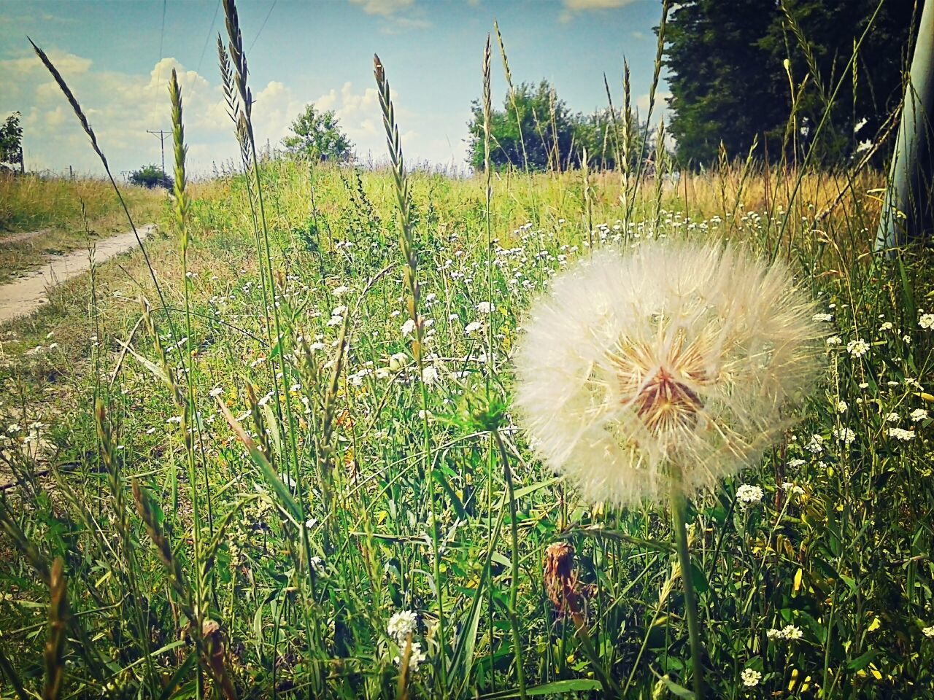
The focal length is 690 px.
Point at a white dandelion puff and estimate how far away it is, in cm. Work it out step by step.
Pixel: (663, 369)
Edge pixels: (520, 419), (811, 313)
Size in pixels = √((811 - 520)² + (419 - 313)²) = 310 px
Actual size ≈ 7.5 cm
Distance from the camera = focal length · actual size / size in pixels = 690 · 7.5 / 310 = 16.7 cm
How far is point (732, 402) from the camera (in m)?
0.160
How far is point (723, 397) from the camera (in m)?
0.159
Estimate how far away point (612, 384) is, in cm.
16.3
